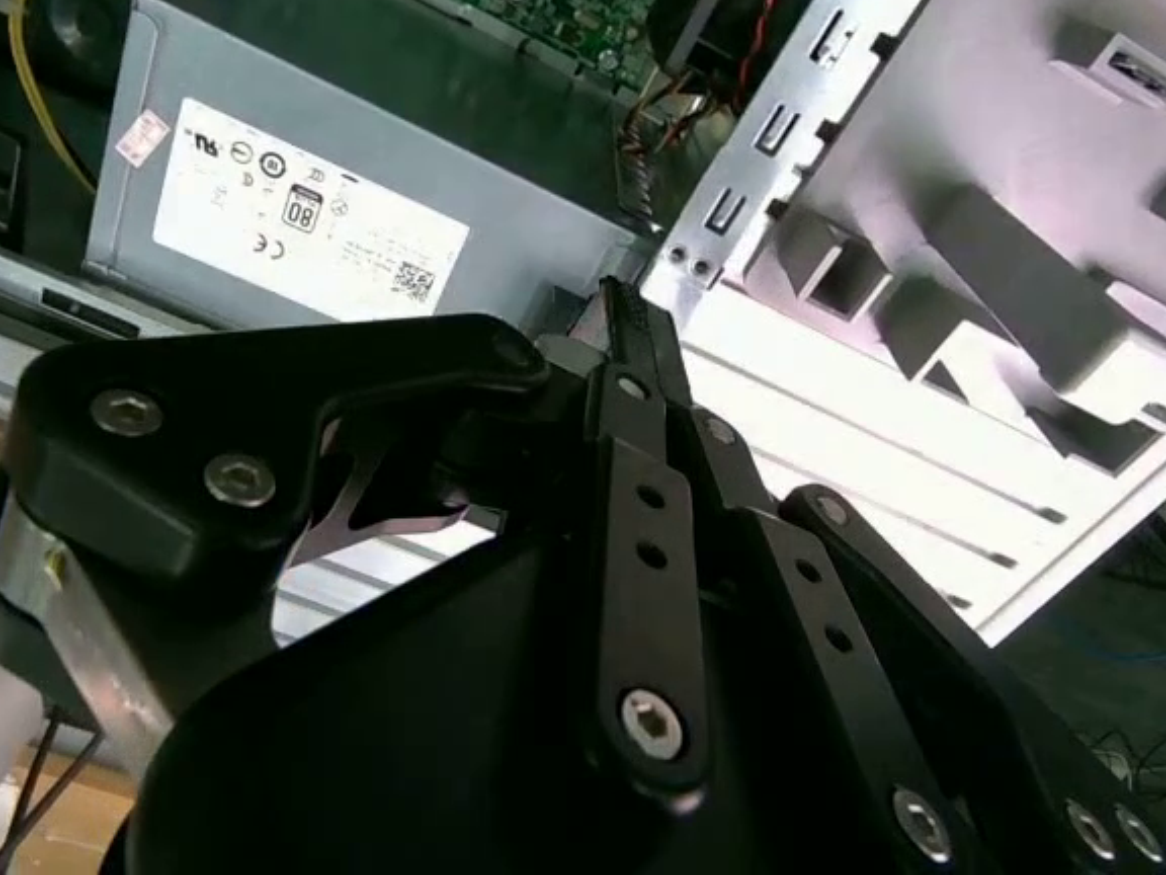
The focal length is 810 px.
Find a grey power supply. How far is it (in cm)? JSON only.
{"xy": [330, 150], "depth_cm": 20.4}
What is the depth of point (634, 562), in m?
0.08
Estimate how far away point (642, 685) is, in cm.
6.8
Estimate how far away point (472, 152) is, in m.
0.20
